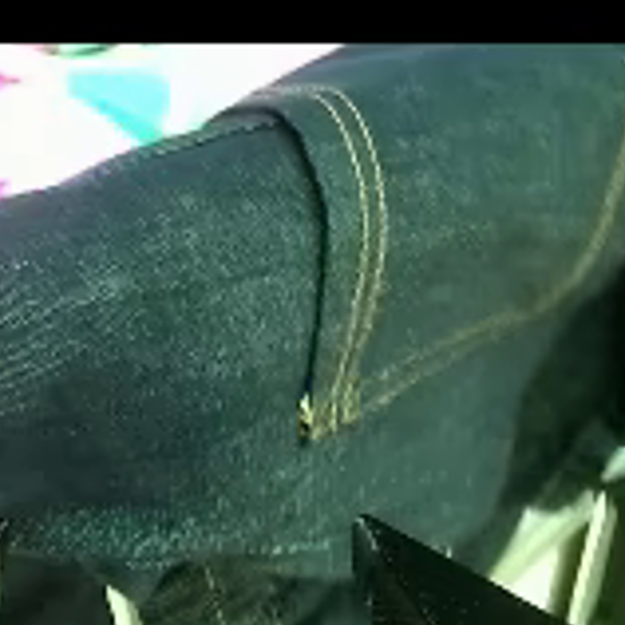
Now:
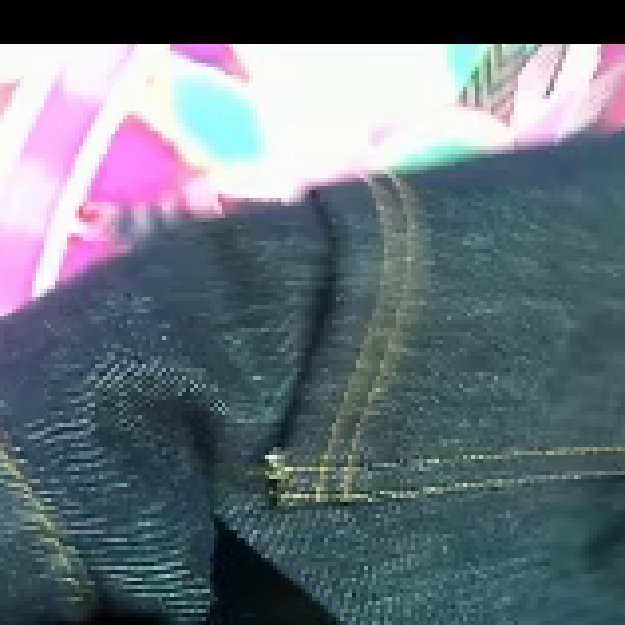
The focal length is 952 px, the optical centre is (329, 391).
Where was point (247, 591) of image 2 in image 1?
on the gripper
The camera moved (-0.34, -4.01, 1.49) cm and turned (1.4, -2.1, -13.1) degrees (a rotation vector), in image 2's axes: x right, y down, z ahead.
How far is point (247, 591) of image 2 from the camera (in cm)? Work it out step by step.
Same point in image 1: it moves with the camera, so can't triangulate
Depth ≈ 12.7 cm
